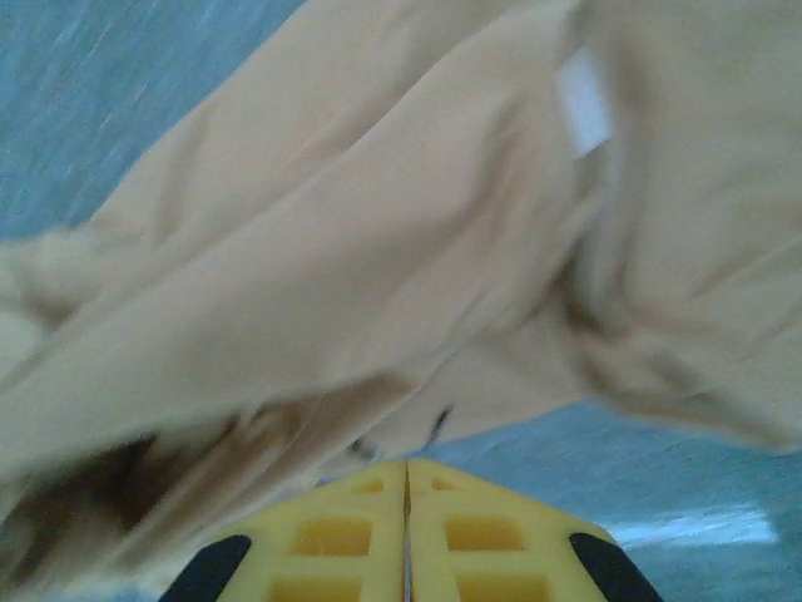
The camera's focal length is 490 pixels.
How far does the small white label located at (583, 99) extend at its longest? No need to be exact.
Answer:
3cm
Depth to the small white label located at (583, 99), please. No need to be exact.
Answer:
16cm
